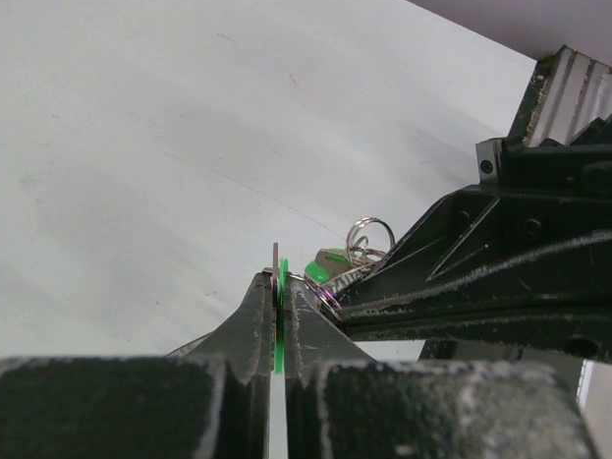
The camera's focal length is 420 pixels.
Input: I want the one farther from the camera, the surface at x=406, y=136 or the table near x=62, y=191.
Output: surface at x=406, y=136
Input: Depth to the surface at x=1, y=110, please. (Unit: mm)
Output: 454
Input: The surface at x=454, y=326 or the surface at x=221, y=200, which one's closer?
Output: surface at x=454, y=326
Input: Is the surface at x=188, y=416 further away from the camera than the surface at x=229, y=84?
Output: no
